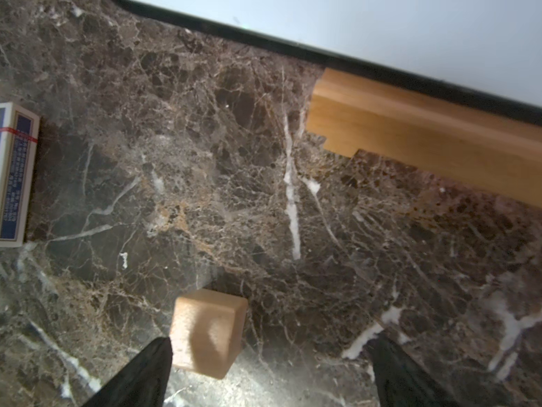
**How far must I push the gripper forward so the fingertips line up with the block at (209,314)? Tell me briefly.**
The axial distance from the jaws to the block at (209,314) is 1.6cm.

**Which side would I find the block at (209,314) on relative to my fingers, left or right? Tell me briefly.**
From the hand's current position, the block at (209,314) is to the left.

